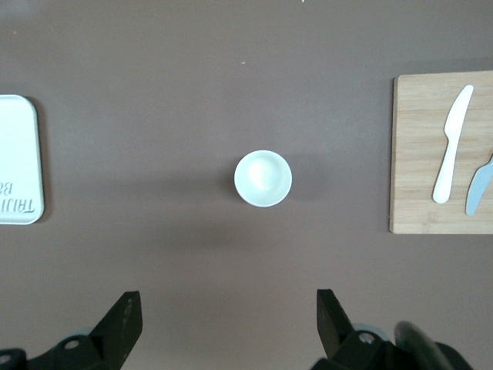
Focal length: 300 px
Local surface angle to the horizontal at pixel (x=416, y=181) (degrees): 1°
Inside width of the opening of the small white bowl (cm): 6.9 centimetres
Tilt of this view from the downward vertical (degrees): 8°
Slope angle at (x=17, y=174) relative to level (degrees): 0°
